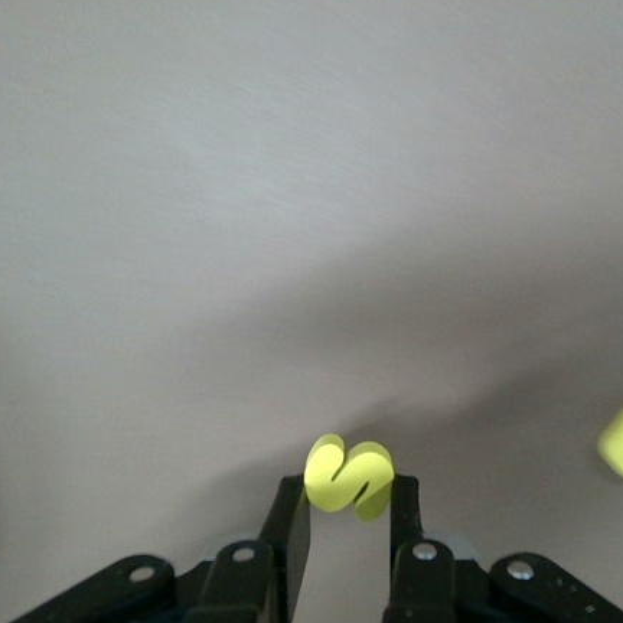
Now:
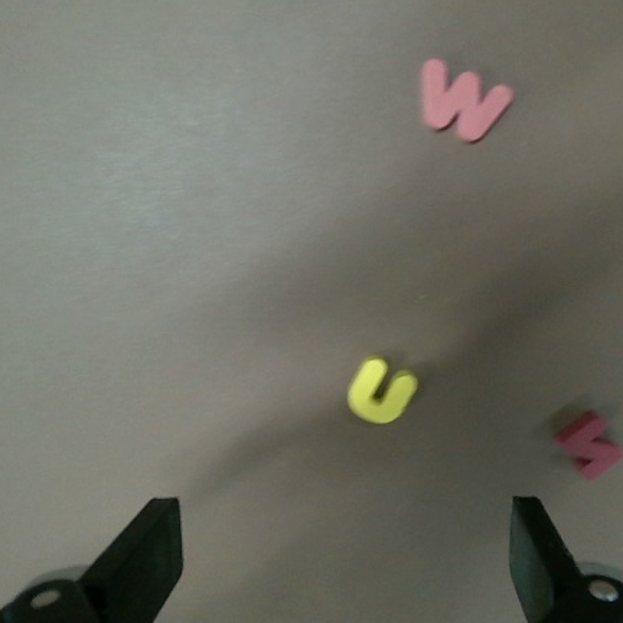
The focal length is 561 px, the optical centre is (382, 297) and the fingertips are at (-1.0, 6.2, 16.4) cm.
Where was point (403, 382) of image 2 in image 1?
out of view
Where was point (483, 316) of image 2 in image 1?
out of view
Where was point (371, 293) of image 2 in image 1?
out of view
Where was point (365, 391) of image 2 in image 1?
out of view
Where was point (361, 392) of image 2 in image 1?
[621, 444]
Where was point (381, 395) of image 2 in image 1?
out of view
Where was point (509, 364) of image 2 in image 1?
out of view
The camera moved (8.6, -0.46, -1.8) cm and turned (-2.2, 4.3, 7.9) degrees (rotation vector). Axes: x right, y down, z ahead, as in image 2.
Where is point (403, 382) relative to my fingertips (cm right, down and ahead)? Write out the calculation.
Match in image 1: out of view, so can't triangulate
Depth ≈ 22.8 cm
Right of the camera = (x − centre x) × depth / focal length = (403 − 382) × 22.8 / 561 = 0.9 cm
Down from the camera = (y − centre y) × depth / focal length = (382 − 297) × 22.8 / 561 = 3.5 cm
From the fingertips = (right, down, depth) − fingertips = (0.9, 3.5, 22.8) − (-1.0, 6.2, 16.4) = (1.9, -2.7, 6.4) cm
Would the fingertips close on that exact spot? no
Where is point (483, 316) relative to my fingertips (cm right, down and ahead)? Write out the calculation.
Match in image 1: out of view, so can't triangulate
Depth ≈ 23.4 cm
Right of the camera = (x − centre x) × depth / focal length = (483 − 382) × 23.4 / 561 = 4.2 cm
Down from the camera = (y − centre y) × depth / focal length = (316 − 297) × 23.4 / 561 = 0.8 cm
From the fingertips = (right, down, depth) − fingertips = (4.2, 0.8, 23.4) − (-1.0, 6.2, 16.4) = (5.2, -5.4, 7.0) cm
Would the fingertips close on that exact spot? no
